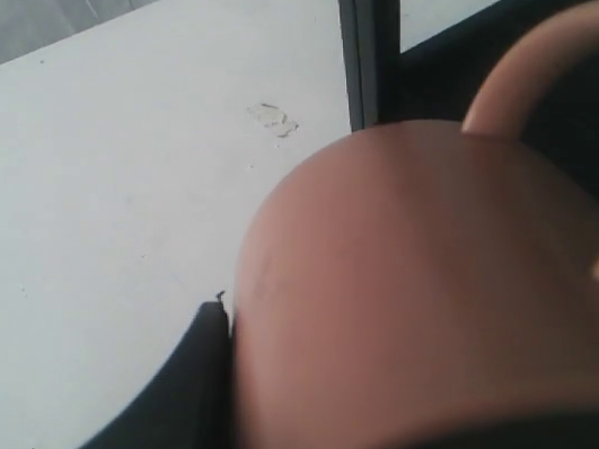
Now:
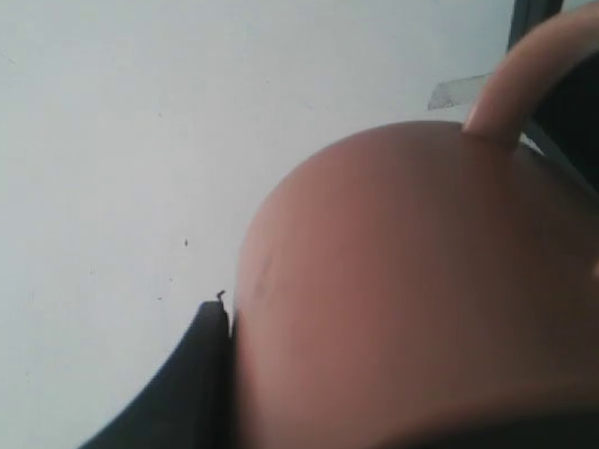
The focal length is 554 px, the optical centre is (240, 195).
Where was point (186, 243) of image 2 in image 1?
[25, 445]
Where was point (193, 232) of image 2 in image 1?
[35, 432]
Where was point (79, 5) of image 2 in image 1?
out of view
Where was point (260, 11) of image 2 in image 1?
[136, 182]
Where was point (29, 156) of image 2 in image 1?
out of view
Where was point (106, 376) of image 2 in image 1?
out of view
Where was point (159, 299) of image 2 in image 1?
out of view
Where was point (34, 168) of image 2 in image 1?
out of view
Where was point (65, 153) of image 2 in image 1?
out of view
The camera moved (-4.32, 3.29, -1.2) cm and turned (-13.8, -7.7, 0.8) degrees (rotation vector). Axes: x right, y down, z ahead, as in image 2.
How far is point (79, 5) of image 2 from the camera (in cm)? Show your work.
In image 1: out of view, so can't triangulate
Estimated depth: about 55.6 cm
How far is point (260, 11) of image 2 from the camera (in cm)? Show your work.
In image 1: (136, 182)
Lens distortion: small
Corrected for the turn = (136, 182) rotated by (13.8, 7.7, -0.8) degrees = (209, 47)
Shift in x = 209 - 260 = -51 px
Pixels from centre = 209 - 240 = -31 px
Depth = (focal length * move right - pixels from centre * move ahead) / shift = (554 * (-4.32) - (-31) * (-1.2)) / (-51) = (-2393.28 - 37.2) / (-51) = -2430.48 / (-51) = 47.7 cm
